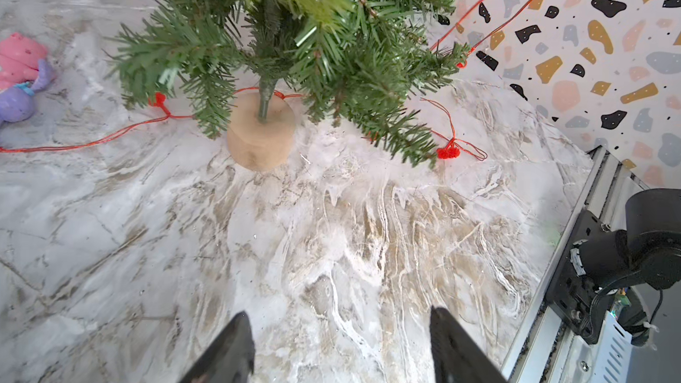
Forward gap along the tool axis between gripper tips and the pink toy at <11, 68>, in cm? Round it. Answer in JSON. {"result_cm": 24}
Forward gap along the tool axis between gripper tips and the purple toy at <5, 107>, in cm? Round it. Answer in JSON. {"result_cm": 20}
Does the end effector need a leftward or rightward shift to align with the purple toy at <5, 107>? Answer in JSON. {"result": "left"}
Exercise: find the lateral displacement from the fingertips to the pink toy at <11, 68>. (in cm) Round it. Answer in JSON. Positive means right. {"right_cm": -33}
